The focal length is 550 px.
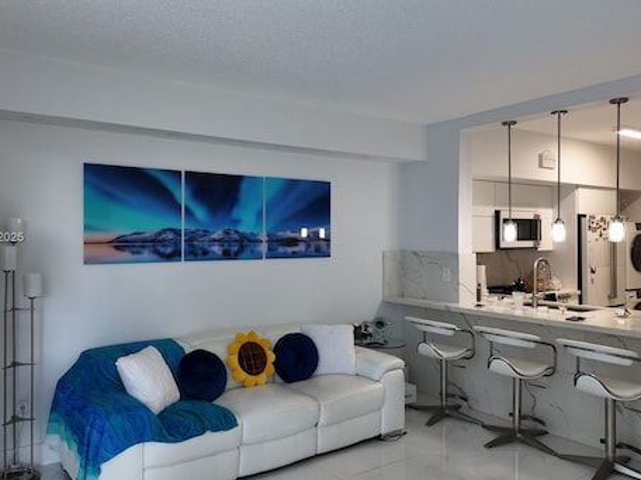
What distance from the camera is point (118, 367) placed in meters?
3.33

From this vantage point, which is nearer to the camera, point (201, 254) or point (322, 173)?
point (201, 254)

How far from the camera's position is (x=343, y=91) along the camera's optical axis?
414cm

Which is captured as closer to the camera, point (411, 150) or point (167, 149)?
point (167, 149)

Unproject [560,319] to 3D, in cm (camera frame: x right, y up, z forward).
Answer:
(180, -60, 422)

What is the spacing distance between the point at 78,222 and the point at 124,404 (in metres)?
1.35

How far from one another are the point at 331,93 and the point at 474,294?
2359mm

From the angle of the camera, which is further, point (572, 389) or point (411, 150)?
point (411, 150)

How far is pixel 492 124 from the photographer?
15.8ft

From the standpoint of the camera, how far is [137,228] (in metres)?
3.96

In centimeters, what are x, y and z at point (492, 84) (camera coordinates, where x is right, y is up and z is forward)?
(123, 111, 399)

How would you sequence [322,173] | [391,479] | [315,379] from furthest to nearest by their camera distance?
[322,173] > [315,379] > [391,479]

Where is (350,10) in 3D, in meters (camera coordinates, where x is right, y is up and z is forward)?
(0.14, 1.10, 2.62)

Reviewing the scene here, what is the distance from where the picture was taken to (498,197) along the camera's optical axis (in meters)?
5.96

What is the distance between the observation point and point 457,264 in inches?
202

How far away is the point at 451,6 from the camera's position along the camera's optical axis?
2595 mm

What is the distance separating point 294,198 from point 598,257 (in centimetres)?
390

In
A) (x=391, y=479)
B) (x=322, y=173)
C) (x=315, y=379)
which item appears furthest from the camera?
(x=322, y=173)

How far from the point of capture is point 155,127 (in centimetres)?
376

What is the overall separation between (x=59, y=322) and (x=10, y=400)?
1.89 feet

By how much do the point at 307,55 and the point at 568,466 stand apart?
10.7 feet

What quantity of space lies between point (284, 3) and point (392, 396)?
3006mm

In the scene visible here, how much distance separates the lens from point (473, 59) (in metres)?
3.40
